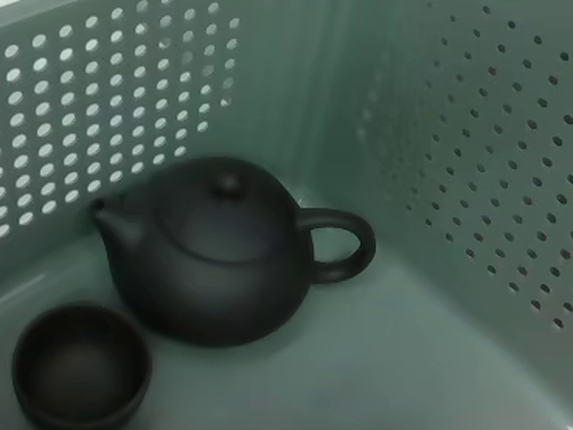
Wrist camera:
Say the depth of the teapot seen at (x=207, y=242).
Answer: Depth: 34.2 centimetres.
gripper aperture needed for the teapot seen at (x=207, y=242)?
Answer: Approximately 8.1 centimetres.
